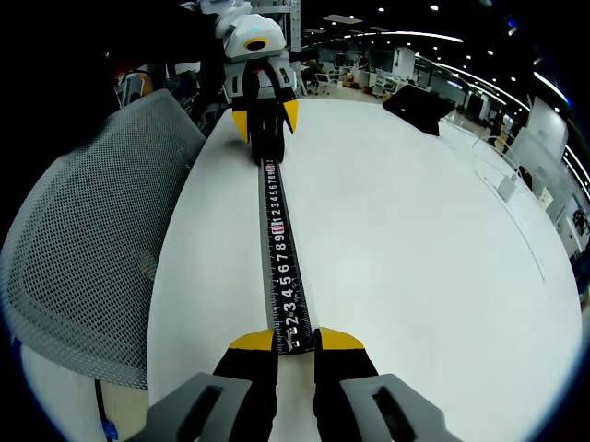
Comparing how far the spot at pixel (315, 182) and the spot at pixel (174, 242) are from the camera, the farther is the spot at pixel (315, 182).
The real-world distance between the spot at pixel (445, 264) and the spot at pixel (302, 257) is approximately 14.9cm.
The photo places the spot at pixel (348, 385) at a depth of 4.9cm.
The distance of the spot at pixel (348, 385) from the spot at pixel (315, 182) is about 21.0cm.
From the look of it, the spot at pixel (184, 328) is 12.4cm from the camera.
